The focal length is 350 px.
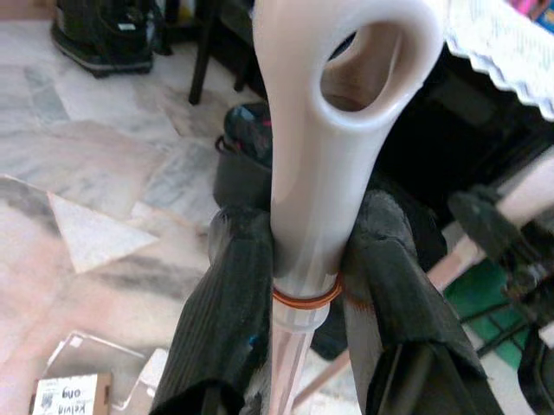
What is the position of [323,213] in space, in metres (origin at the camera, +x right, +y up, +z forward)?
(0.009, -0.002, 0.075)

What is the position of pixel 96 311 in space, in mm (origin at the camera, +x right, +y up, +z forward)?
(-406, -235, 777)

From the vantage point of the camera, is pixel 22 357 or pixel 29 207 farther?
pixel 29 207

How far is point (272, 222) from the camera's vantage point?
0.087 m

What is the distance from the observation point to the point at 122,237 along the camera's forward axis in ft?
2.947

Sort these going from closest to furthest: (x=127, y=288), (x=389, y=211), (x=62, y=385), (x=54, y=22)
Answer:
1. (x=389, y=211)
2. (x=62, y=385)
3. (x=127, y=288)
4. (x=54, y=22)

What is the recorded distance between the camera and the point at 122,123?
3.700 feet

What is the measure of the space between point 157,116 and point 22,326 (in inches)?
29.41

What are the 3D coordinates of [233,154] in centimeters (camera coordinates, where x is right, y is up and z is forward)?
(-11.8, 12.9, 88.5)

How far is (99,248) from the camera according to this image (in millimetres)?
863

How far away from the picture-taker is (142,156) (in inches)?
42.21

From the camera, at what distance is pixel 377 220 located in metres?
0.091

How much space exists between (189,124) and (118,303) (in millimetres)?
672

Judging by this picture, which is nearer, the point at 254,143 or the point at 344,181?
the point at 344,181

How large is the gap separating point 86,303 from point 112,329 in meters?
0.087

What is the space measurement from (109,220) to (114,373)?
0.378 m

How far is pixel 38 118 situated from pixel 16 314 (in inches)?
23.08

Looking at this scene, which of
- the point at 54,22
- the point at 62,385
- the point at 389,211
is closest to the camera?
the point at 389,211

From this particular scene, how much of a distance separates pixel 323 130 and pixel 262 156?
838 mm

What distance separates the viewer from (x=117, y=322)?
0.779 m

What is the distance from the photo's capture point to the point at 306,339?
0.125m

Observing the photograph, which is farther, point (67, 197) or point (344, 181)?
point (67, 197)

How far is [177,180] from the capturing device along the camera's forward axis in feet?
3.505
